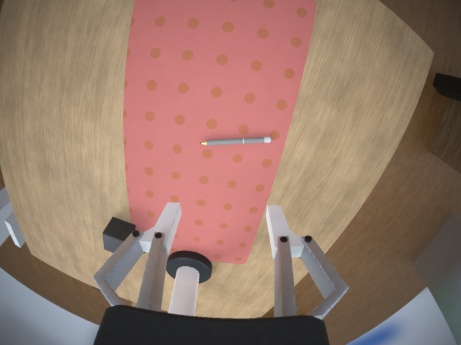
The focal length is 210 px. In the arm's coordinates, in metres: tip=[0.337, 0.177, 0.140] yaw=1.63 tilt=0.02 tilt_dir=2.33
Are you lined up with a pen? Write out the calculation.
Pen: pixel (236, 141)
Going straight down, the gripper lands at: (226, 145)
Error right in the image ≈ 0.011 m
Error up in the image ≈ 0.007 m
Image right, in the arm's axes = (cos(yaw), sin(yaw)) = (cos(1.63), sin(1.63)) = (-0.059, 0.998)
Image up, in the arm's axes = (-sin(yaw), cos(yaw)) = (-0.998, -0.059)
Move = error right × image right + error up × image up = 0.011 × (-0.059, 0.998) + 0.007 × (-0.998, -0.059) = (-0.008, 0.011) m
Goal = tip + move = (0.337, 0.177) + (-0.008, 0.011) = (0.329, 0.188) m
Distance to move = √((-0.008)² + 0.011²) = 0.014 m
Lined up (within 0.02 m)? 0.014 < 0.02, so yes
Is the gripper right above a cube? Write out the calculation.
Cube: pixel (116, 233)
Going straight down, the gripper lands at: (226, 145)
Error right in the image ≈ -0.180 m
Error up in the image ≈ -0.139 m
Image right, in the arm's axes = (cos(yaw), sin(yaw)) = (cos(1.63), sin(1.63)) = (-0.059, 0.998)
Image up, in the arm's axes = (-sin(yaw), cos(yaw)) = (-0.998, -0.059)
Move = error right × image right + error up × image up = -0.180 × (-0.059, 0.998) + (-0.139) × (-0.998, -0.059) = (0.149, -0.171) m
Goal = tip + move = (0.337, 0.177) + (0.149, -0.171) = (0.486, 0.006) m
Distance to move = √(0.149² + (-0.171)²) = 0.227 m
Lined up (within 0.02 m)? 0.227 ≥ 0.02, so no
